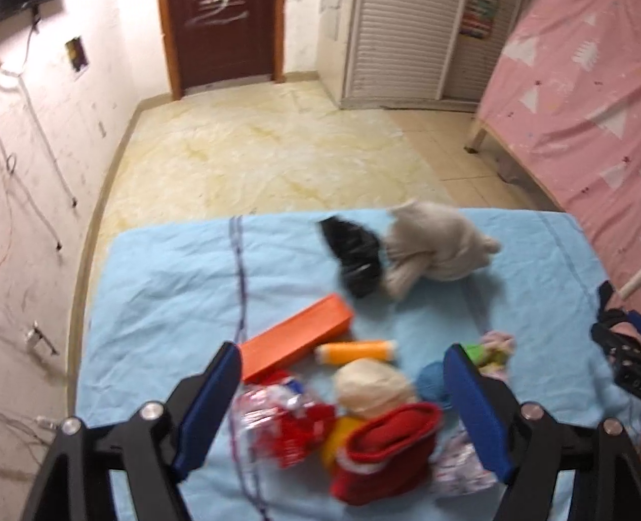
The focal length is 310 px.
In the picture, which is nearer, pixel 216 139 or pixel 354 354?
pixel 354 354

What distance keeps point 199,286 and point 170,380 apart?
3.26 inches

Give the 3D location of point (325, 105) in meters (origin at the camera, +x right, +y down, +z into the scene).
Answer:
(0.019, -1.084, 1.989)

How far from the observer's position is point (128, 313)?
22.7cm

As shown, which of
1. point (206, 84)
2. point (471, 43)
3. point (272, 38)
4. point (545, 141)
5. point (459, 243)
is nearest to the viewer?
point (459, 243)

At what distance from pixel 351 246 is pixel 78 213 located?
140.1 centimetres

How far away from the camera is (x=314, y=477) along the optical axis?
6.57 inches

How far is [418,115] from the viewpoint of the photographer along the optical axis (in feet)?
6.57

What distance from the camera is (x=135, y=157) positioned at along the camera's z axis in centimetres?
160.7

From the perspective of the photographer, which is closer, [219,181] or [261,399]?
[261,399]

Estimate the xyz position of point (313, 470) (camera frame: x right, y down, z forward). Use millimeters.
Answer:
(-7, 136, 170)

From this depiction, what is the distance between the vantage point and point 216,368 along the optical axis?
0.09 m

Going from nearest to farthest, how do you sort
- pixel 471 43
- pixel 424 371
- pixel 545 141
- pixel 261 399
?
pixel 261 399 → pixel 424 371 → pixel 545 141 → pixel 471 43

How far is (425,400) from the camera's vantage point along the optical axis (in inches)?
7.18

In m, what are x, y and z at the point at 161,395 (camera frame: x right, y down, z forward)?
(-0.120, 0.098, 0.195)

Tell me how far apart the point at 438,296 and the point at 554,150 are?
4.792 feet

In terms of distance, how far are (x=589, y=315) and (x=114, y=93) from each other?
2.33 metres

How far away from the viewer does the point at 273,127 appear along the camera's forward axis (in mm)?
1774

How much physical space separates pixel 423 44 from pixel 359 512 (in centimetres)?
226.5

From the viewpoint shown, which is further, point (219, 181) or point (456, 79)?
point (456, 79)

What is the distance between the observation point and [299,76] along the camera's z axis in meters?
2.23

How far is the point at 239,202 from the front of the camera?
1386mm

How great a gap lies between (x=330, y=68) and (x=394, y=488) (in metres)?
2.32
